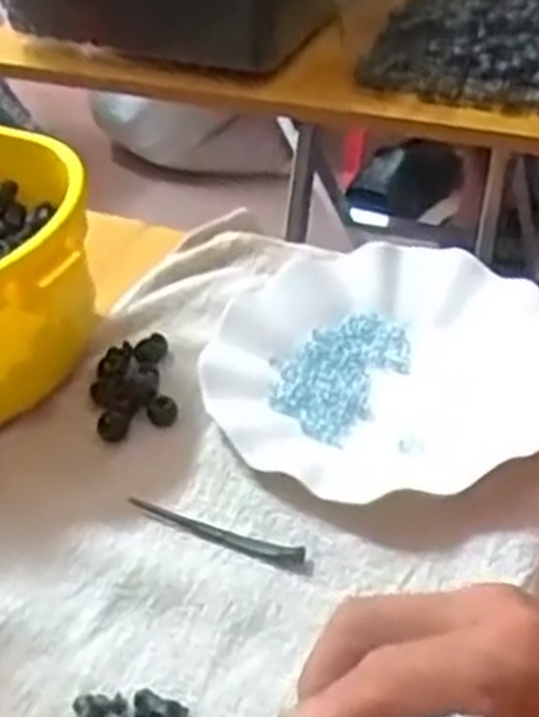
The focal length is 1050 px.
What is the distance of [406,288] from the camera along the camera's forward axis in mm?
586

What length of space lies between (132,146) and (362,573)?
1.350m

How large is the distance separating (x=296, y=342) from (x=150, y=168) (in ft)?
3.928

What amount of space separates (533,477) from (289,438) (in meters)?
0.119

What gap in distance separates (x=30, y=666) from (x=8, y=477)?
0.111 meters

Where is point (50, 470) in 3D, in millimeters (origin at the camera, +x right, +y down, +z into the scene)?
(-107, 55, 522)

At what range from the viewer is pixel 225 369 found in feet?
1.768

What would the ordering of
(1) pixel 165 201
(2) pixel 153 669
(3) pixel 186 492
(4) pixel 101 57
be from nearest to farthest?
(2) pixel 153 669 → (3) pixel 186 492 → (4) pixel 101 57 → (1) pixel 165 201

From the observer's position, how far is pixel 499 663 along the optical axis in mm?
302

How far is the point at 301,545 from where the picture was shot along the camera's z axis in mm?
468

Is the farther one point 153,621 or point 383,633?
point 153,621

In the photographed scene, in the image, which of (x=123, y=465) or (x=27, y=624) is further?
(x=123, y=465)

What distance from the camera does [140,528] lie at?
19.21 inches

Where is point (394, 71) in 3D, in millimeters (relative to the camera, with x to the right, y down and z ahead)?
(97, -222, 806)

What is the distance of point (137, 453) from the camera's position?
527 mm

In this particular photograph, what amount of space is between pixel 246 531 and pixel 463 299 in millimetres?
187

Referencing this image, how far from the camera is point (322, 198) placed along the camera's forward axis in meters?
1.392

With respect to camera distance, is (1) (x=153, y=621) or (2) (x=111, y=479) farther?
(2) (x=111, y=479)

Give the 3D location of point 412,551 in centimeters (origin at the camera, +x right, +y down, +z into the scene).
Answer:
(6.3, 8.5, 45.8)

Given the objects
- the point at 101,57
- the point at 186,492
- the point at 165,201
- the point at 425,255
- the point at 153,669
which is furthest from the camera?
the point at 165,201

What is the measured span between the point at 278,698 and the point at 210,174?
4.478 feet

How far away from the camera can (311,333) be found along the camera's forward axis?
1.875ft

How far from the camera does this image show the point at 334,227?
1417 mm
